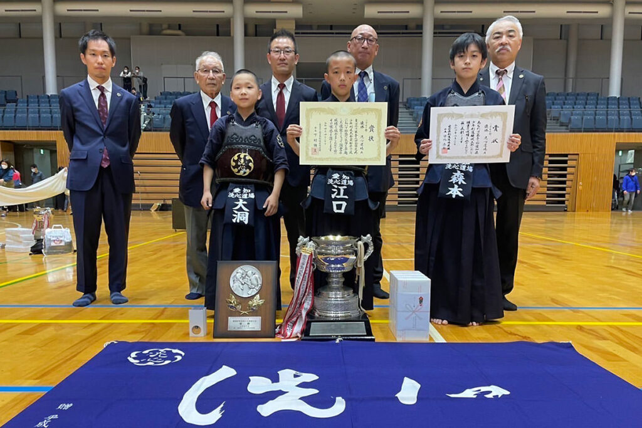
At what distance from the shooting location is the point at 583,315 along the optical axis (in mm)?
2705

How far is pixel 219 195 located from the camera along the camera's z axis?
2.47 m

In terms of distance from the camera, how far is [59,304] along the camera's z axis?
2918 millimetres

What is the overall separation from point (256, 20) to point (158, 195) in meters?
7.47

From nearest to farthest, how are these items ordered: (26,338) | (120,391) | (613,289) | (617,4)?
(120,391) → (26,338) → (613,289) → (617,4)

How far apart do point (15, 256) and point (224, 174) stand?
163 inches

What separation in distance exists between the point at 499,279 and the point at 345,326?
103 centimetres

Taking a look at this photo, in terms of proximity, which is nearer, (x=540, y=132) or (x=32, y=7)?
(x=540, y=132)

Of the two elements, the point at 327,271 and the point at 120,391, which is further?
the point at 327,271

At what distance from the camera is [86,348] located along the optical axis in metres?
2.11

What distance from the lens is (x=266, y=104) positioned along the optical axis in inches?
109

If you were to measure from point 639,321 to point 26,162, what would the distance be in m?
17.9

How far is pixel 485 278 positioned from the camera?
2459mm

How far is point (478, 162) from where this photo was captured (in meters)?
2.40

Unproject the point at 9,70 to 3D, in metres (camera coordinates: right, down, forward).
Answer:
(-12.89, -5.94, 16.83)

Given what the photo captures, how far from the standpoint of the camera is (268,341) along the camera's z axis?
212 cm

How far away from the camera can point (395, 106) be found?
2830 millimetres

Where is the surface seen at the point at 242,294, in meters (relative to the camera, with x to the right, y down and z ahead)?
(-0.43, 0.45, 2.26)

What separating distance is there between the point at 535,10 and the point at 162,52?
46.3 ft

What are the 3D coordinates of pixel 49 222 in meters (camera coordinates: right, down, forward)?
(-3.69, 0.12, 5.52)

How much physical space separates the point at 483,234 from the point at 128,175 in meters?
2.41

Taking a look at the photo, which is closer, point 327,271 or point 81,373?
point 81,373

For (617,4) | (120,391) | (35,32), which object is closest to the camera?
(120,391)
